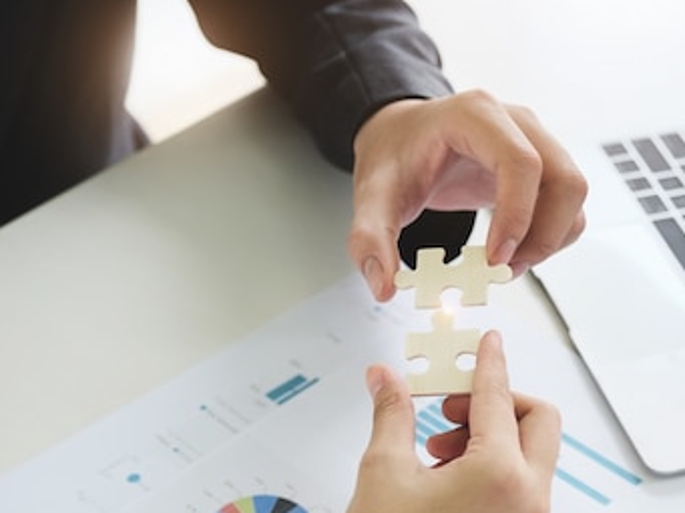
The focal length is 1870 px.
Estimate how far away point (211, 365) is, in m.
1.07
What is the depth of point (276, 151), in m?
1.19
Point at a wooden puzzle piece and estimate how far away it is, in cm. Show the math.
Position in the image: (450, 276)
Edges: (394, 280), (511, 272)
Apparent size = √((511 - 394)² + (280 - 272)²) = 117 px
Actual size ≈ 6.1 cm
Distance from the camera = focal length × actual size / apparent size = 1870 × 6.1 / 117 = 97.5 cm
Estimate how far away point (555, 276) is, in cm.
112.8
